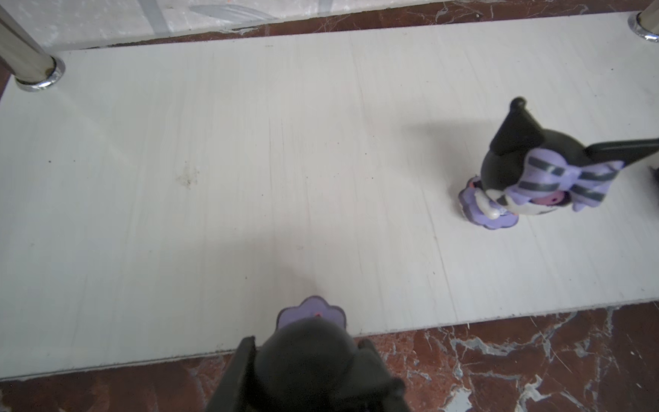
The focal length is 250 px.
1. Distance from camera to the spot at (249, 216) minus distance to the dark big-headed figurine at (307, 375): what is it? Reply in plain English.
Taking the dark big-headed figurine at (307, 375) as the reference, the spot at (249, 216) is farther away by 133 mm.
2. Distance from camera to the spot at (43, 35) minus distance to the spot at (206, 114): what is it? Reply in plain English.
Taking the spot at (206, 114) as the reference, the spot at (43, 35) is farther away by 38 mm.
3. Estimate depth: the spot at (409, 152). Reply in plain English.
The camera is separated from the spot at (409, 152) by 223 mm.
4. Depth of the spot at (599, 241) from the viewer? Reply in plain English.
Seen from the camera, the spot at (599, 241) lies at a depth of 213 mm.
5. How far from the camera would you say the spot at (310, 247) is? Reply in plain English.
The spot at (310, 247) lies at roughly 194 mm from the camera.
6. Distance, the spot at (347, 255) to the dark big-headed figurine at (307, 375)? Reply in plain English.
Measured in 3D, the distance from the spot at (347, 255) to the dark big-headed figurine at (307, 375) is 129 mm.
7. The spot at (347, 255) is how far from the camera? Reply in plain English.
The camera's distance to the spot at (347, 255) comes out to 194 mm.
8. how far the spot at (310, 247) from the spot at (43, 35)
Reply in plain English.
Measured in 3D, the distance from the spot at (310, 247) to the spot at (43, 35) is 384 mm.
